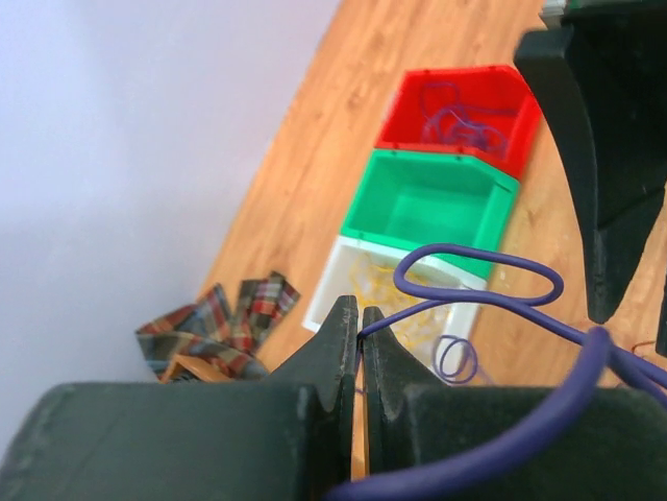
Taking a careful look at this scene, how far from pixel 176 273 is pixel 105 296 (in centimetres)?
11.2

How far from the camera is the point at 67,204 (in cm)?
61.7

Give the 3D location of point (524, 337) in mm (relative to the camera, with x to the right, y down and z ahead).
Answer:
(204, 93, 465)

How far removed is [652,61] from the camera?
12.9cm

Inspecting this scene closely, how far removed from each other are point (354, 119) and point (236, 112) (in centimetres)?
20.2

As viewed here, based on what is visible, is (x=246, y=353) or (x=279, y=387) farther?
(x=246, y=353)

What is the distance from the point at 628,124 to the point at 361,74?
0.665m

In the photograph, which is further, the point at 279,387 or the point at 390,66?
the point at 390,66

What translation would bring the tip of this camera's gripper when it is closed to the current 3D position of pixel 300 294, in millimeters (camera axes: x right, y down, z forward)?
(-56, 45, 516)

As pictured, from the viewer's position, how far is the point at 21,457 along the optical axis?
0.108 ft

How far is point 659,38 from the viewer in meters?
0.119

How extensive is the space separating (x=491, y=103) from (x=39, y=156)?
0.573 meters

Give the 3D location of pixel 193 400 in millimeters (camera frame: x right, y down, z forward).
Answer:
(-11, 11, 35)

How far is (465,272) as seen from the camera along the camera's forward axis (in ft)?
1.559

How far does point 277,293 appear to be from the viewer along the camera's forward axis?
678mm

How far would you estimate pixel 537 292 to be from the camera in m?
0.473

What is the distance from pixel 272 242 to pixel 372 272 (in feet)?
0.730

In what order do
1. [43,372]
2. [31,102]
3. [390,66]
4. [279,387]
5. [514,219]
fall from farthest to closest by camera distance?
1. [390,66]
2. [43,372]
3. [31,102]
4. [514,219]
5. [279,387]

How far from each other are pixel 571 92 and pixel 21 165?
63.0 centimetres

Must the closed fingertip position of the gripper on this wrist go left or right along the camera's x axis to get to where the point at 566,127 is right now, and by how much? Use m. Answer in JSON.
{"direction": "right", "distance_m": 0.072}

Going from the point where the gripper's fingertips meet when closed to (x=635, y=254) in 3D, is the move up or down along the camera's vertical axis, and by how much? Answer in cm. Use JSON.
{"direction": "up", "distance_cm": 1.9}

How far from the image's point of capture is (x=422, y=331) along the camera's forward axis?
1.737 ft

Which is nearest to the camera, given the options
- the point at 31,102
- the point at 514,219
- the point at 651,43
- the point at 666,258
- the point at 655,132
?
the point at 651,43

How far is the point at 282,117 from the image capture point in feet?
2.758

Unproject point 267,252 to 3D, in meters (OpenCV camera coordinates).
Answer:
(-0.105, 0.003, 0.737)

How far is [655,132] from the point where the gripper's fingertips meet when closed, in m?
0.128

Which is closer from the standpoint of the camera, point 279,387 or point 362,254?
point 279,387
